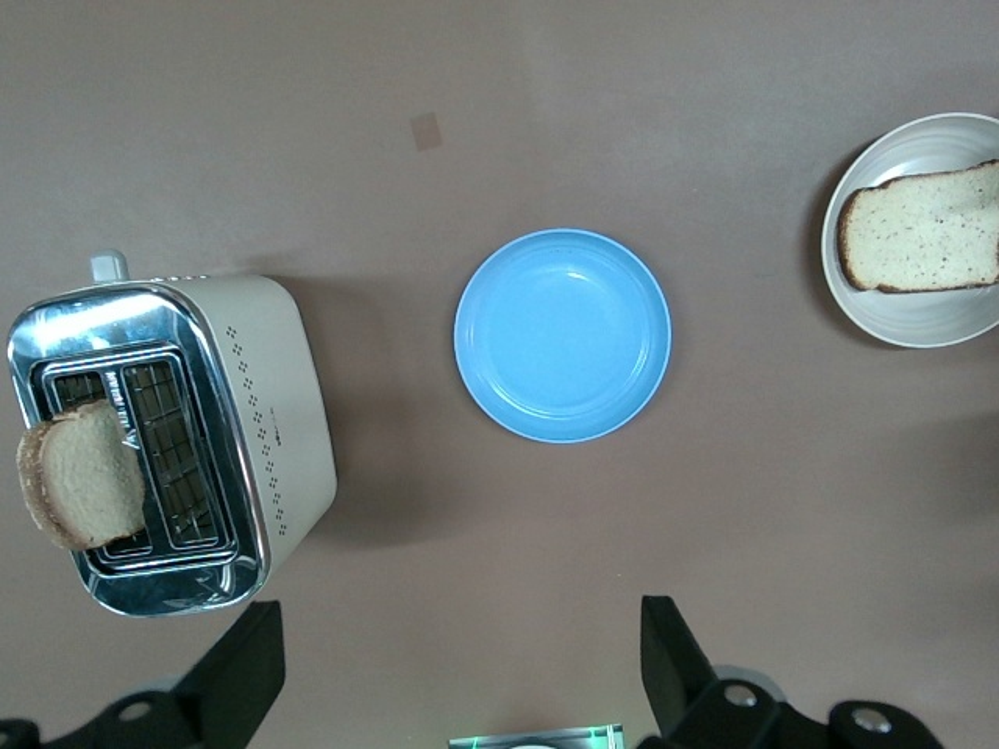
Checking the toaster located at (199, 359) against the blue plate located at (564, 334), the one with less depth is the toaster.
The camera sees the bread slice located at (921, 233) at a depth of 52.7 cm.
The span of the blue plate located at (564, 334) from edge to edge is 20.0 cm.
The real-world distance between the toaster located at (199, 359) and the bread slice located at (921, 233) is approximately 60.0 cm.
